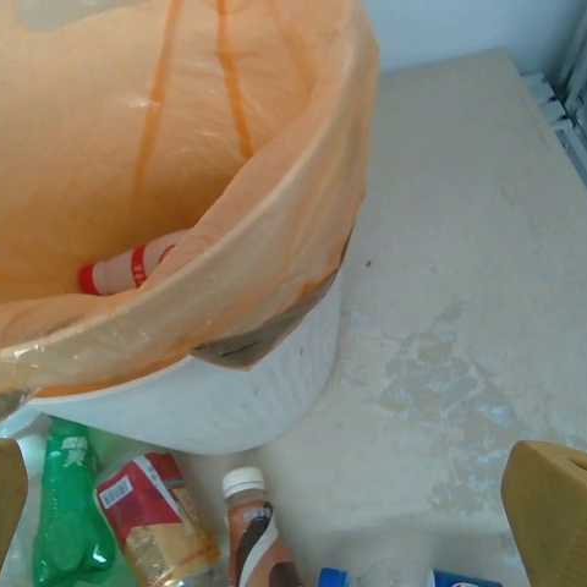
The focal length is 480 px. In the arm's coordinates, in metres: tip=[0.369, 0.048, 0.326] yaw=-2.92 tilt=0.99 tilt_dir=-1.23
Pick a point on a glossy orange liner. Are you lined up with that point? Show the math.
Glossy orange liner: pixel (56, 147)
Spot straight below the gripper: (339, 535)
Error right in the image ≈ -0.181 m
Error up in the image ≈ 0.250 m
Image right, in the arm's axes = (cos(yaw), sin(yaw)) = (cos(-2.92), sin(-2.92)) = (-0.976, -0.220)
Image up, in the arm's axes = (-sin(yaw), cos(yaw)) = (0.220, -0.976)
Move = error right · image right + error up · image up = -0.181 · (-0.976, -0.220) + 0.250 · (0.220, -0.976) = (0.232, -0.204) m
Target = tip + move = (0.369, 0.048) + (0.232, -0.204) = (0.601, -0.156) m
Length of the move = √(0.232² + (-0.204)²) = 0.309 m
Lined up (within 0.02 m)? 0.309 ≥ 0.02, so no
